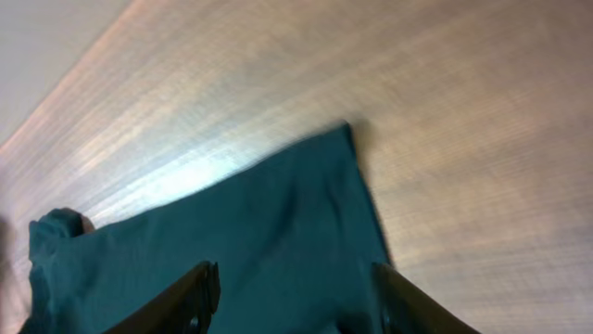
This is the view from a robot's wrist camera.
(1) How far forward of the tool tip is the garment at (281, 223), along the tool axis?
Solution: About 12.9 cm
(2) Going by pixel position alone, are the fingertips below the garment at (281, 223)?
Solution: Yes
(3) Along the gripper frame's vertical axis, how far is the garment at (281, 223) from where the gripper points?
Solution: Down 7.1 cm
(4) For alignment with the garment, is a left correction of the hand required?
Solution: Yes
